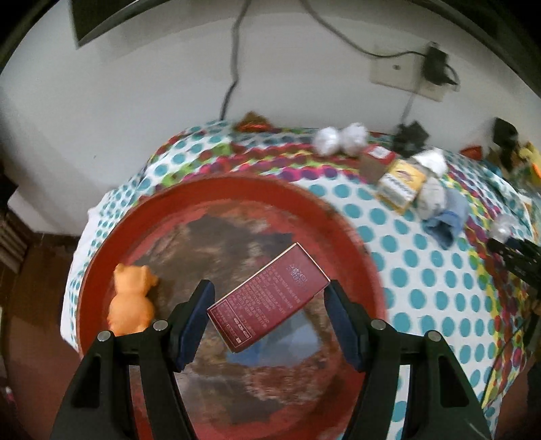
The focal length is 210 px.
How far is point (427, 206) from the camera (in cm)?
21.9
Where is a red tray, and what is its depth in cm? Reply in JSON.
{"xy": [216, 228], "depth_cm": 25.3}
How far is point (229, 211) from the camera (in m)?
0.267
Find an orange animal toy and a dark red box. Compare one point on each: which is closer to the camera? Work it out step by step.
Orange animal toy: at (130, 307), depth ≈ 15.6 cm
Dark red box: at (282, 287), depth ≈ 10.7 cm
Compare the depths: 10.7 < 15.6
Closer: dark red box
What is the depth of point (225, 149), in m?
0.324
